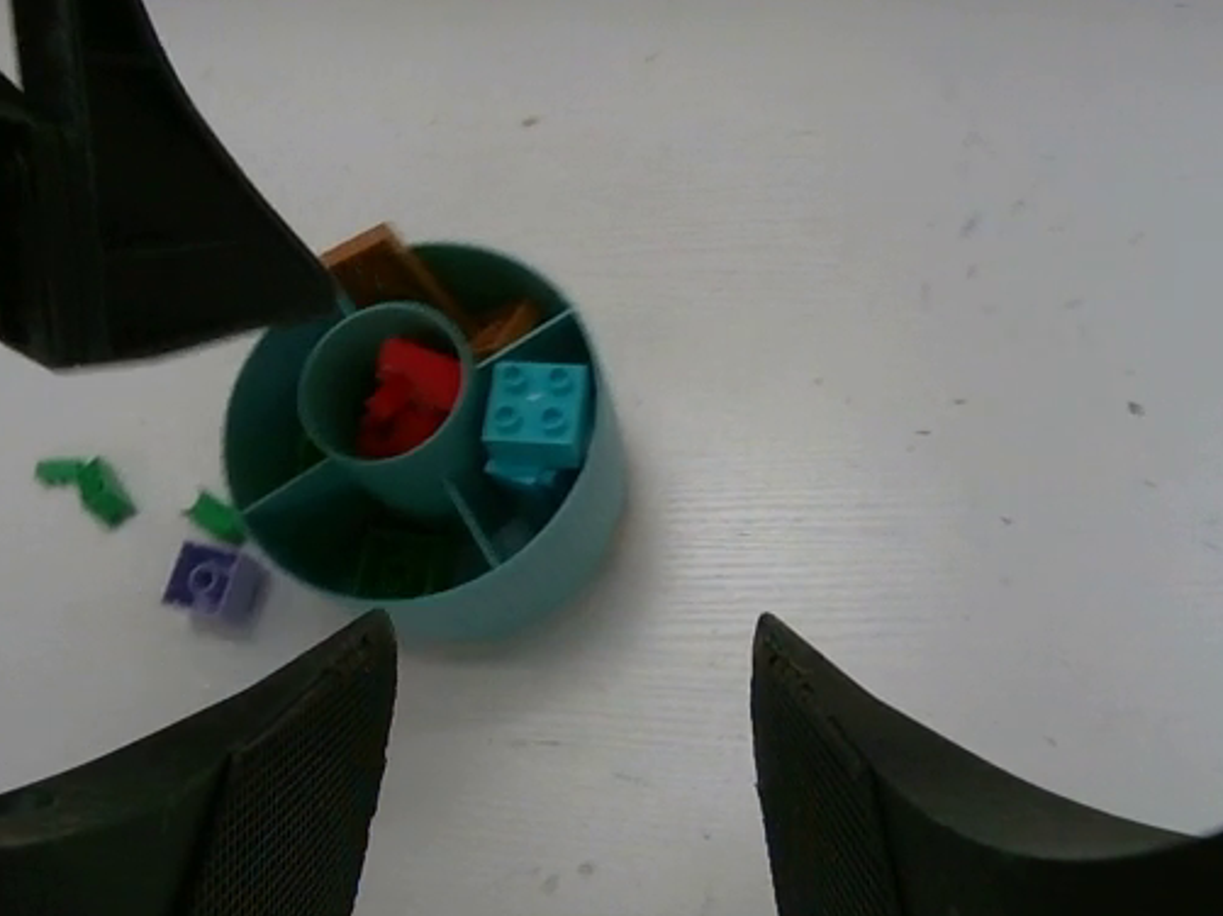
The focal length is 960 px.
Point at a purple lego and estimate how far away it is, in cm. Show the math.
Pixel: (215, 581)
Edge pixels: (174, 570), (259, 599)
Apparent span = √((259 - 174)² + (599 - 570)²) = 90 px
Real span ≈ 4.0 cm
Depth = focal length × real span / apparent span = 960 × 4.0 / 90 = 42.7 cm
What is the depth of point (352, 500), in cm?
37.9
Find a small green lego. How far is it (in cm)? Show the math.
Pixel: (103, 490)
Edge pixels: (82, 464), (122, 523)
Apparent span = √((122 - 82)² + (523 - 464)²) = 71 px
Real span ≈ 3.6 cm
Depth = focal length × real span / apparent span = 960 × 3.6 / 71 = 48.7 cm
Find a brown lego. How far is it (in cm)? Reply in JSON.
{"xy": [373, 264], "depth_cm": 36.8}
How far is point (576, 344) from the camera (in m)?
0.372
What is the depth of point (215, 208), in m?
0.225
